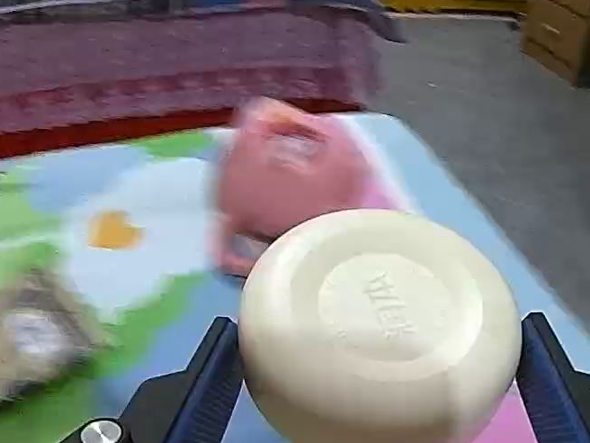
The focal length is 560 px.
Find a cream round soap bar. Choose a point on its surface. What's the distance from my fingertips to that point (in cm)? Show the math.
Where the fingertips would meet: pixel (375, 334), depth ≈ 13.1 cm
Cream round soap bar: pixel (379, 338), depth ≈ 10.0 cm
Forward = object depth - fingertip depth = 10.0 - 13.1 = -3.1 cm
Right of the fingertips ≈ 0.1 cm
Down from the fingertips ≈ -0.8 cm
Total distance = √(forward² + right² + down²) = √((-3.1)² + 0.1² + (-0.8)²) = 3.2 cm
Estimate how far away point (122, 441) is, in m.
0.07
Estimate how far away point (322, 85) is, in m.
1.08
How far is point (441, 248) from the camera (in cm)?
11.7
